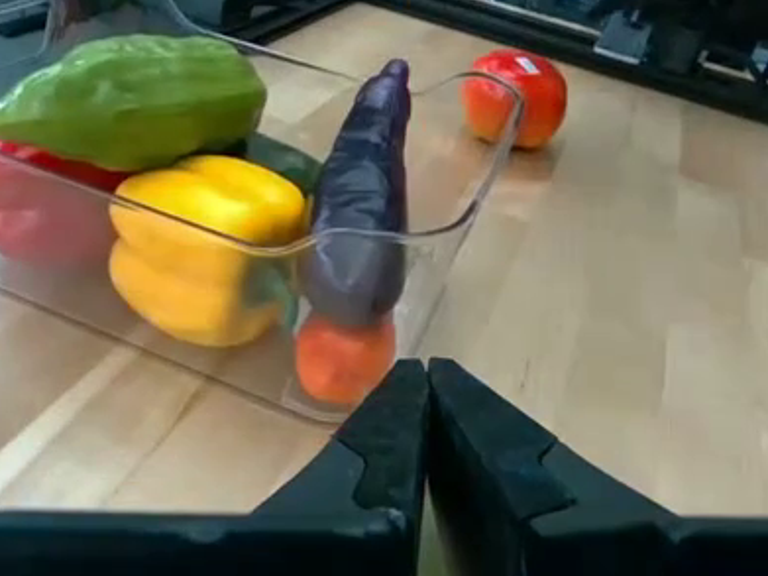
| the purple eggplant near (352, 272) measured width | 0.04 meters |
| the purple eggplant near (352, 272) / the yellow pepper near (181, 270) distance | 0.07 meters |
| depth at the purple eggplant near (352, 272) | 0.22 meters |
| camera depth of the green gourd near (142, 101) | 0.24 meters |
